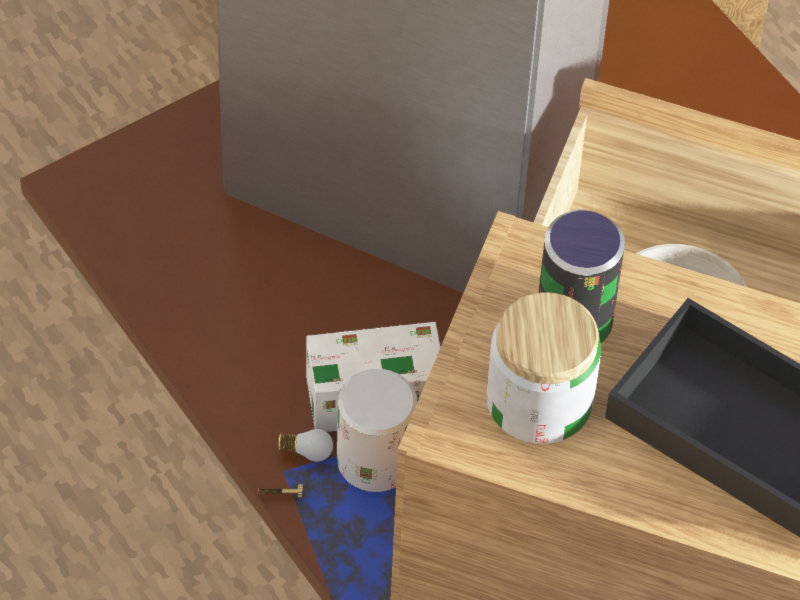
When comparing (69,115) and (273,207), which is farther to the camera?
(69,115)

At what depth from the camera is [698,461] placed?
7.877 feet

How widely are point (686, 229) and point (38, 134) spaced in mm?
1648

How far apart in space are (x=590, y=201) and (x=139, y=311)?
1.547 feet

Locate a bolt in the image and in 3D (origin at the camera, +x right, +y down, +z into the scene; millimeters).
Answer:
[284, 491], at (-110, 182, 2783)

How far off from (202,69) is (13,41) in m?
0.282

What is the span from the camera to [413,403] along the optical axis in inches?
107.27

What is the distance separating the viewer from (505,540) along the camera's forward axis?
2.475 meters

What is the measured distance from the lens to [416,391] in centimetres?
279.7

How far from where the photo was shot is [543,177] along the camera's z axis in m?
2.808

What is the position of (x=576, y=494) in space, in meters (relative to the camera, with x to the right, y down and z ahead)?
(0.145, 0.160, 2.403)

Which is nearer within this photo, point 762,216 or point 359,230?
point 762,216

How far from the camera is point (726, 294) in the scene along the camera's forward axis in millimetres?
2520

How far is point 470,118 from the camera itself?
2.701 m

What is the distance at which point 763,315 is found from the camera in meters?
2.508

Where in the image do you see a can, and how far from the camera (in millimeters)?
[584,263], 2385 millimeters

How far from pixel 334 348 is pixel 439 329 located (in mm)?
147

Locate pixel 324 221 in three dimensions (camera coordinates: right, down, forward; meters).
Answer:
(-0.076, -0.079, 2.947)

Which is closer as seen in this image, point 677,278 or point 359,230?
point 677,278
